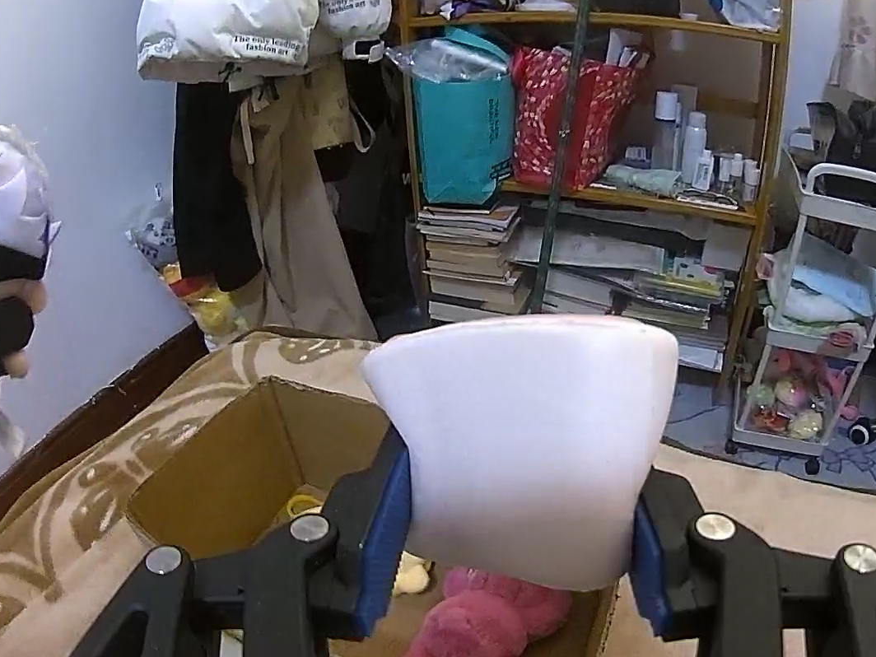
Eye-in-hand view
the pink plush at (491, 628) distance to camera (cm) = 22
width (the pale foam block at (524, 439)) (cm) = 5
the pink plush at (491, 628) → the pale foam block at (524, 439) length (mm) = 198
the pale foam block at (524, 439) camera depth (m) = 0.09
